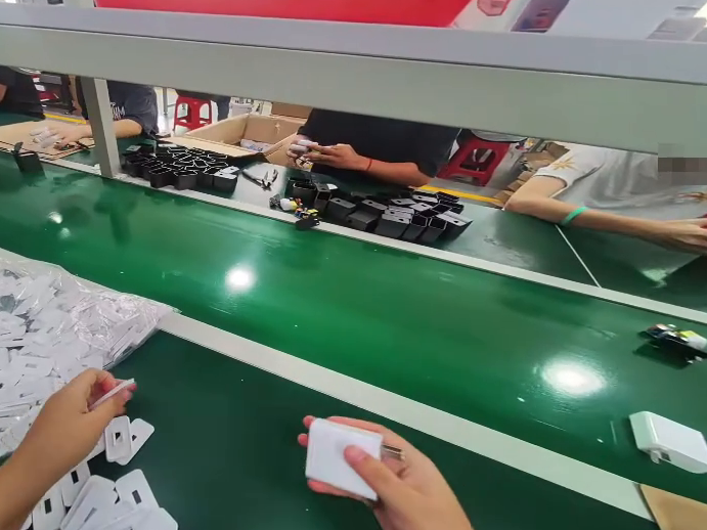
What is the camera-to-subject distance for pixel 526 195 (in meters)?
1.198

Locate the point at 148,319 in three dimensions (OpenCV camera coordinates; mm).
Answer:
(-270, 106, 415)

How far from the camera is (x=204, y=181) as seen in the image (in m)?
0.807

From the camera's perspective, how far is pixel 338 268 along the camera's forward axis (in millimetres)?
695

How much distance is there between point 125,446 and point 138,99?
1.345m

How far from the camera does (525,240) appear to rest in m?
1.051

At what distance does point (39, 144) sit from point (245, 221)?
0.655m

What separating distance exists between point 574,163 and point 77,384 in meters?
1.382

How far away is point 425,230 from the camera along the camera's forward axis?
84.1cm

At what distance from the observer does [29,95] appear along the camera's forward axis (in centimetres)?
114.9

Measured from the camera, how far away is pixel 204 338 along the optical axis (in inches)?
17.72

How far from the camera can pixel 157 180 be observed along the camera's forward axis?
755mm

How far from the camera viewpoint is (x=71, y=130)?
711 millimetres

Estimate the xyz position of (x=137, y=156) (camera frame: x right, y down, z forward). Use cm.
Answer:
(-58.2, -40.5, 79.5)

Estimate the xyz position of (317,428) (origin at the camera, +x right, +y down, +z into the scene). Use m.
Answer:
(-0.032, 0.177, 0.304)
